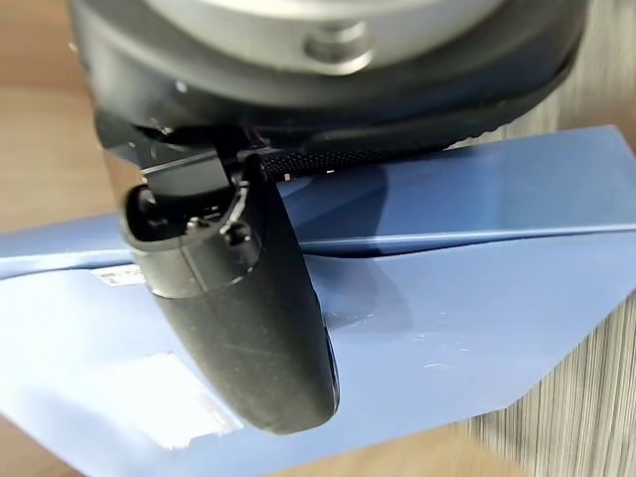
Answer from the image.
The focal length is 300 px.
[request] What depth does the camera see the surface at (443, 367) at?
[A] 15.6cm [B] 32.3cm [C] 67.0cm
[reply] A
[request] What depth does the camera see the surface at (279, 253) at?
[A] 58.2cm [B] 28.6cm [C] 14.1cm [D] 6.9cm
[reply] D
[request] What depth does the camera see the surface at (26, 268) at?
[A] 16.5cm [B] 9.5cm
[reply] B
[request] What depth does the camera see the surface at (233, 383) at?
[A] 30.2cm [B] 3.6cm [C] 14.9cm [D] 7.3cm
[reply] D
